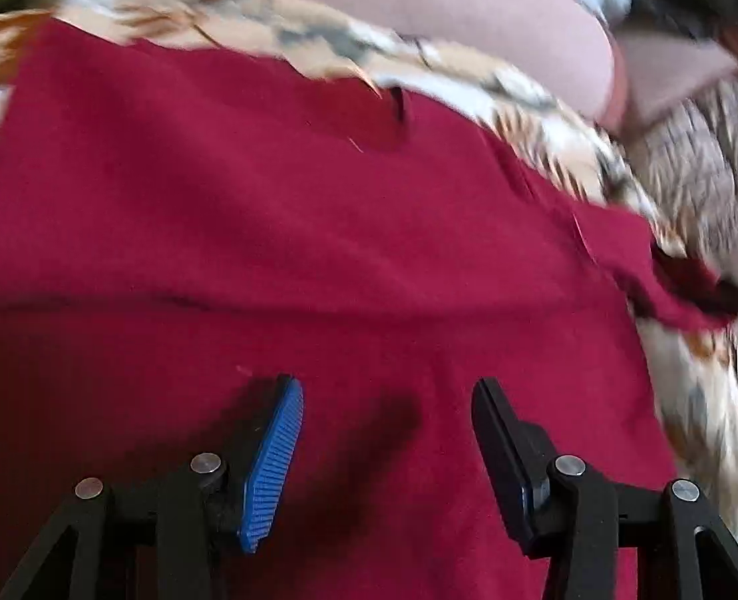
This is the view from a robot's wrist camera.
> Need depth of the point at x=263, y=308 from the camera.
about 147 mm
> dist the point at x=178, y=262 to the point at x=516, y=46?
about 506 mm
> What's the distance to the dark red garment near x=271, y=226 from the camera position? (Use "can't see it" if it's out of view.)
about 165 mm
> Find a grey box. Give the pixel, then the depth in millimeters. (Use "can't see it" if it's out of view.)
can't see it
